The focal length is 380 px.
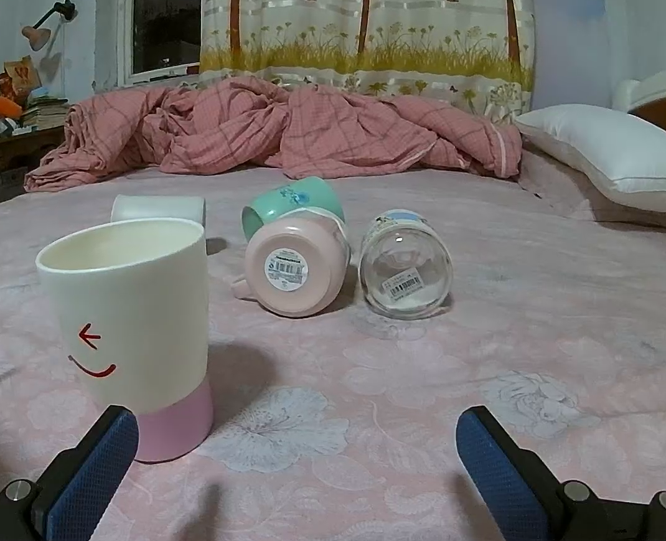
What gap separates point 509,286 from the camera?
1.229 feet

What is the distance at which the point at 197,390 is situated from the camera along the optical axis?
160 mm

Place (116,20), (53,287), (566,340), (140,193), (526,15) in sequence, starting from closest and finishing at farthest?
1. (53,287)
2. (566,340)
3. (140,193)
4. (526,15)
5. (116,20)

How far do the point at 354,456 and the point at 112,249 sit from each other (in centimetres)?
15.5

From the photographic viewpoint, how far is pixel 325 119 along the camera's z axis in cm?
104.1

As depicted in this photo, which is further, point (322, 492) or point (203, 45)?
point (203, 45)

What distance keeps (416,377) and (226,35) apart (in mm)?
1394

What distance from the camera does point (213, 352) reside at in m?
0.250

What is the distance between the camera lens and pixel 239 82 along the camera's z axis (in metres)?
1.069

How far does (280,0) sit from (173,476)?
141.3 cm

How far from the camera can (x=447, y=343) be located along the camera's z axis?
27.4 cm

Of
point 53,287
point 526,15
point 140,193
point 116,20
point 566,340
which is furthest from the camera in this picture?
point 116,20

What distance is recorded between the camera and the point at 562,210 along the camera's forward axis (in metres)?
0.769

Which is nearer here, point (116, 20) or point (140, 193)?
point (140, 193)

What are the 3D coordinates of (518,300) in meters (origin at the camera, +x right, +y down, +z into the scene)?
(0.183, 0.027, 0.346)

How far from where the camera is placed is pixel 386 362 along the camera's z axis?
0.250 metres

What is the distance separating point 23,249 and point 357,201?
1.894 feet

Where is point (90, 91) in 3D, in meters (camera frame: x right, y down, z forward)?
(-1.088, -0.856, 1.365)

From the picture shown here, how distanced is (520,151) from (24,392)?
122.7 centimetres

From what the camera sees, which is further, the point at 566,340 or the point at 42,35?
the point at 42,35

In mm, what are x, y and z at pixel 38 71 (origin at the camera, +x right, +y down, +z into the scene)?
(-1462, -1073, 1326)

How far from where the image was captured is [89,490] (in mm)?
63

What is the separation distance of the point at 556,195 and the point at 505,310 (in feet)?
2.302
